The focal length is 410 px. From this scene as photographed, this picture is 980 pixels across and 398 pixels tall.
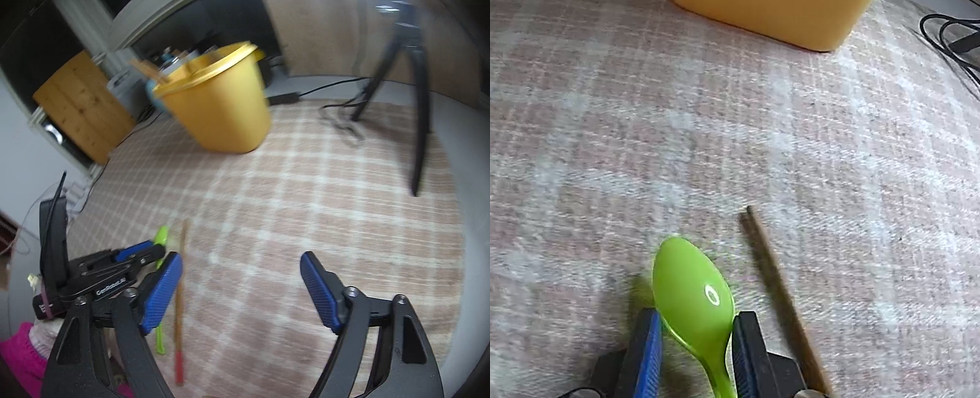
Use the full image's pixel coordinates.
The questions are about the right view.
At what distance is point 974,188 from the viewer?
0.721 feet

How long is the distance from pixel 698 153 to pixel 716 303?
7.2cm

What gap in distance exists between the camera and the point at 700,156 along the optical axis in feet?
0.563

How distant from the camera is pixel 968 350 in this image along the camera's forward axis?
0.535 feet

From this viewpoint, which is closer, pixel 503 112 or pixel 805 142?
pixel 503 112

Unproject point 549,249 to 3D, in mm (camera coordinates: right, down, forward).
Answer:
(-66, 17, 133)

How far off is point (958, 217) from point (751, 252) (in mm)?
129

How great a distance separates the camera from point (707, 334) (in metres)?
0.119

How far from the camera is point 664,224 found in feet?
0.496

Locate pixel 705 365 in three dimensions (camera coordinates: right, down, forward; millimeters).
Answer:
(-9, 52, 119)

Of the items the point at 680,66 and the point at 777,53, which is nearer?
the point at 680,66

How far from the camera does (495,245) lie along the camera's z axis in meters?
0.127

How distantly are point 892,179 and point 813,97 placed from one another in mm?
60

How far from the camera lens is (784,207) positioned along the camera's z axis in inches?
6.75

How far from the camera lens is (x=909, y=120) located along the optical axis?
0.752 feet

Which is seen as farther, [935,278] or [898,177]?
[898,177]

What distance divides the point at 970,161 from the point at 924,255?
9.6cm
